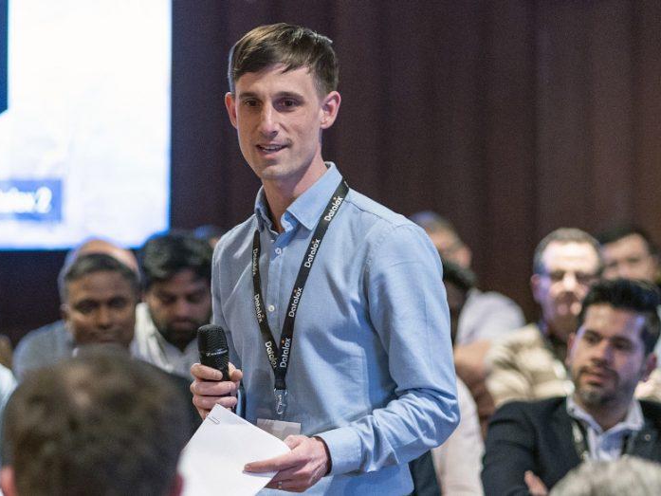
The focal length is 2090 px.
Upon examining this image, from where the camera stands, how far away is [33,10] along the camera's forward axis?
389 inches

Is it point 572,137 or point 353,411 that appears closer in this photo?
point 353,411

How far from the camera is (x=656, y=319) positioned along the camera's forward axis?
648 centimetres

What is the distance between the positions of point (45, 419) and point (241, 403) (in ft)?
6.25

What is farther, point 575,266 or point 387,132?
point 387,132

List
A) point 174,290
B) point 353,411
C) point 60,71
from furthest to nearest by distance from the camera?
point 60,71
point 174,290
point 353,411

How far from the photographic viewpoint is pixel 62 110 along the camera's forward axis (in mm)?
9971

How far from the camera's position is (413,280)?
3.52 metres

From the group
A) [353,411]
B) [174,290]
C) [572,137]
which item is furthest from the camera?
[572,137]

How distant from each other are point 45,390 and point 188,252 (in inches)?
232

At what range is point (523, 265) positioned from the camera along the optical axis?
11951mm

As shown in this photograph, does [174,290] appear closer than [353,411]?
No

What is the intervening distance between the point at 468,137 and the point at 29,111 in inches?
110

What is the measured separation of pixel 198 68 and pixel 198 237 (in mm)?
2684

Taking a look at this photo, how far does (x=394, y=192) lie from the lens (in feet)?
37.9

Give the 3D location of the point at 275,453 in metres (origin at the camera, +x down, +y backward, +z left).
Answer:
(0.32, -3.22, 0.08)

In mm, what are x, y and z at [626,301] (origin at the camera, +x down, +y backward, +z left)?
(164, -6440, -913)

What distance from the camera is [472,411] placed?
22.6 ft

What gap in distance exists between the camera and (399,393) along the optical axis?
3.54 meters

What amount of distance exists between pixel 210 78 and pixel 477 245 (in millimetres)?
2079

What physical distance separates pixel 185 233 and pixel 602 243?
2812 millimetres

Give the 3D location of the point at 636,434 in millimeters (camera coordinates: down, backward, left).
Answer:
(546, -6096, -894)

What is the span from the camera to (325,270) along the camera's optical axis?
359cm
